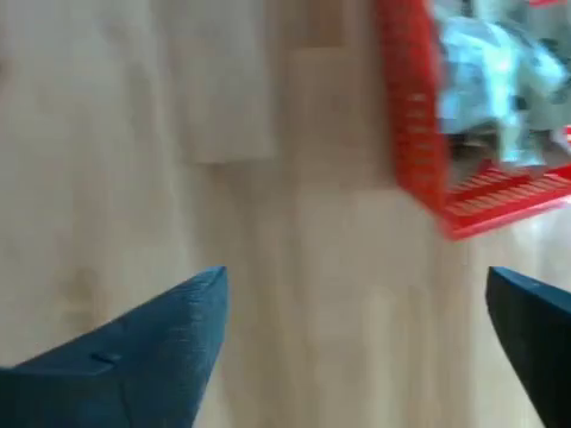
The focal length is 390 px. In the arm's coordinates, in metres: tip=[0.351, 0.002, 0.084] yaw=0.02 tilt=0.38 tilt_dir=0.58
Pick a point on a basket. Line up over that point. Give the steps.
Basket: at (499, 119)
Where the gripper would land: (286, 223)
Gap right in the picture ≈ 0.095 m
Gap up in the picture ≈ 0.052 m
Picture right, in the arm's axes = (cos(yaw), sin(yaw)) = (cos(0.02), sin(0.02)) = (1.000, 0.020)
Picture up, in the arm's axes = (-sin(yaw), cos(yaw)) = (-0.020, 1.000)
Move = gap right × picture right + gap up × picture up = 0.095 × (1.000, 0.020) + 0.052 × (-0.020, 1.000) = (0.094, 0.054) m
New position = tip + move = (0.351, 0.002) + (0.094, 0.054) = (0.445, 0.056) m
Distance to move = √(0.094² + 0.054²) = 0.108 m
Lined up to begin with (within 0.02 m)? 0.108 ≥ 0.02, so no
